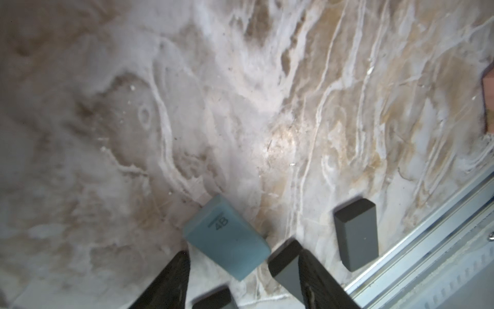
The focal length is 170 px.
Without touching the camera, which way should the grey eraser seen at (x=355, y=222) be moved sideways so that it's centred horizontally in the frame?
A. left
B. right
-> A
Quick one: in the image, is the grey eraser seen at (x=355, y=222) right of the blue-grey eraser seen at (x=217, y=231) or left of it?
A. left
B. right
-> B
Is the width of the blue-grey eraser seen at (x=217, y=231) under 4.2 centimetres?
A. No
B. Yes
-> B
